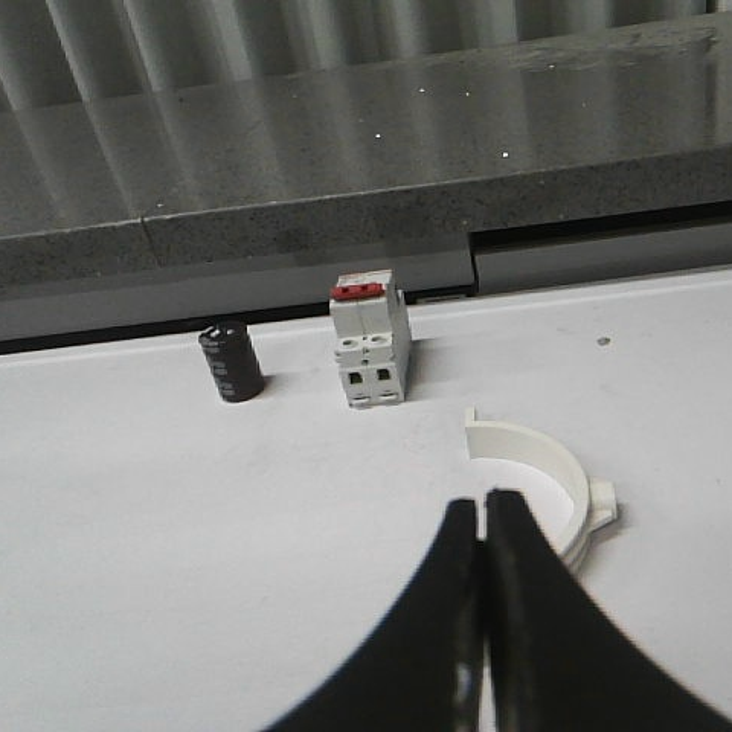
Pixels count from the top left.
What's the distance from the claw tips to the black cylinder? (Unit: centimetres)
39.7cm

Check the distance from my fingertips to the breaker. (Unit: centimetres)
34.9cm

